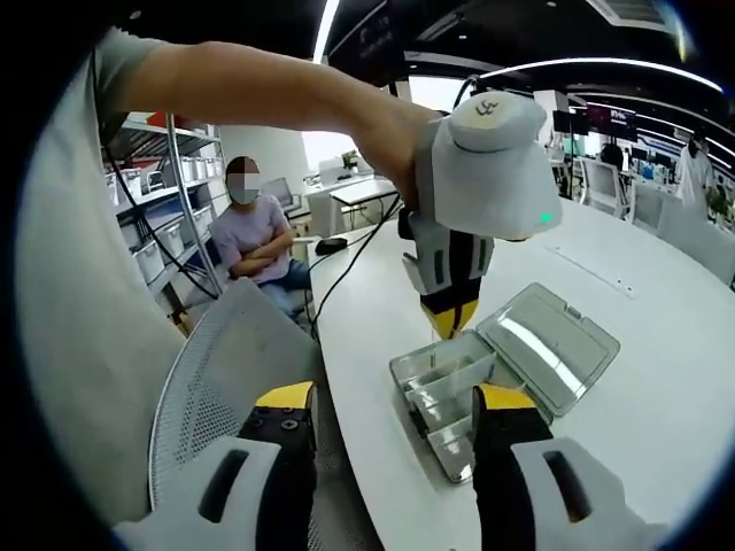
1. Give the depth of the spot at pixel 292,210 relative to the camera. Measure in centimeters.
331 centimeters.
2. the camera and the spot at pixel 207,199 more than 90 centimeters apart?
Yes.
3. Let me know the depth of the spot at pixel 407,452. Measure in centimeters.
21 centimeters.
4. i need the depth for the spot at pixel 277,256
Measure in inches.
45 inches.
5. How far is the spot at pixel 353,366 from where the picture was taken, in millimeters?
329 millimeters.
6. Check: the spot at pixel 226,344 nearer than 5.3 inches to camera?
No.
